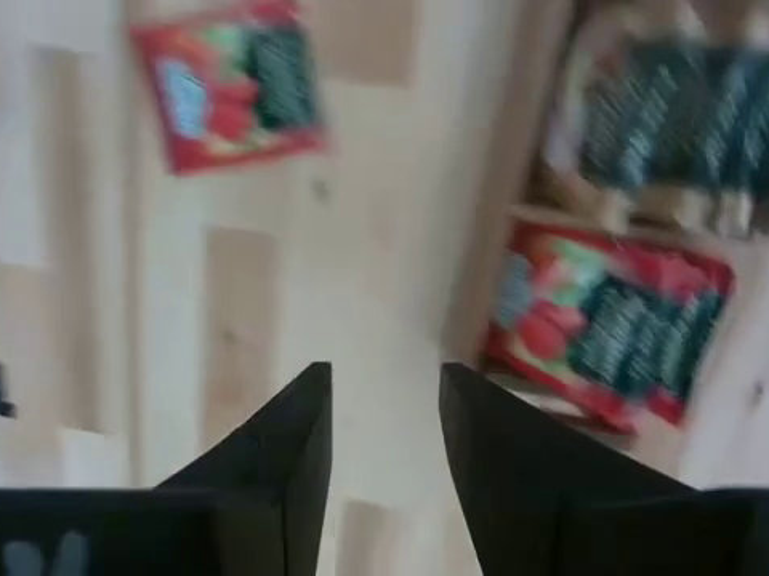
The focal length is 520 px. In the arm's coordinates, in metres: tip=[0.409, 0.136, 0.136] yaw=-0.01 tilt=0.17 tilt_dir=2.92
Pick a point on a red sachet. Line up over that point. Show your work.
Red sachet: at (609, 320)
Where the gripper would land: (410, 234)
Error right in the image ~ 0.075 m
Error up in the image ~ -0.018 m
Image right, in the arm's axes = (cos(yaw), sin(yaw)) = (cos(-0.01), sin(-0.01)) = (1.000, -0.010)
Image up, in the arm's axes = (-sin(yaw), cos(yaw)) = (0.010, 1.000)
Move = error right * image right + error up * image up = 0.075 * (1.000, -0.010) + (-0.018) * (0.010, 1.000) = (0.075, -0.019) m
New position = tip + move = (0.409, 0.136) + (0.075, -0.019) = (0.484, 0.117) m
Distance to move = sqrt(0.075**2 + (-0.019)**2) = 0.077 m
Lined up before moving (within 0.02 m)? 0.077 >= 0.02, so no
